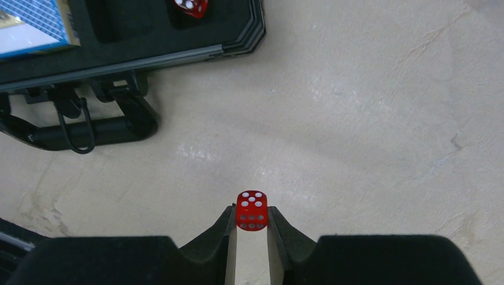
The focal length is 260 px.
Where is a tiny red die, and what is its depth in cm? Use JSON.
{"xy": [252, 209], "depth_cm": 14.8}
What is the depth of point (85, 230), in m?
0.278
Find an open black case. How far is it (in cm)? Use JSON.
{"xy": [148, 62], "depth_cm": 16.7}
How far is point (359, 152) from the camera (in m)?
0.219
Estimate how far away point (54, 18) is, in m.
0.158
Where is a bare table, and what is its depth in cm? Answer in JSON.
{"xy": [368, 119], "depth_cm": 21.2}
